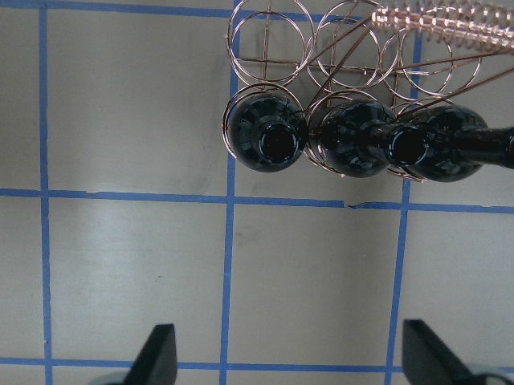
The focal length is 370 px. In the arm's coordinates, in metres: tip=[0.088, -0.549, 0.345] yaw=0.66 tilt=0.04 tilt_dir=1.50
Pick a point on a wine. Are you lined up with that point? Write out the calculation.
Wine: at (277, 139)
Where the gripper would land: (261, 220)
Gap right in the image: about 0.003 m
Gap up in the image: about 0.087 m
Image right, in the arm's axes = (cos(yaw), sin(yaw)) = (cos(0.66), sin(0.66)) = (0.790, 0.613)
Image up, in the arm's axes = (-sin(yaw), cos(yaw)) = (-0.613, 0.790)
Move = gap right * image right + gap up * image up = 0.003 * (0.790, 0.613) + 0.087 * (-0.613, 0.790) = (-0.051, 0.071) m
Goal = tip + move = (0.088, -0.549) + (-0.051, 0.071) = (0.037, -0.478) m
Distance to move = sqrt((-0.051)^2 + 0.071^2) = 0.087 m
Lined up (within 0.02 m)? 0.087 >= 0.02, so no
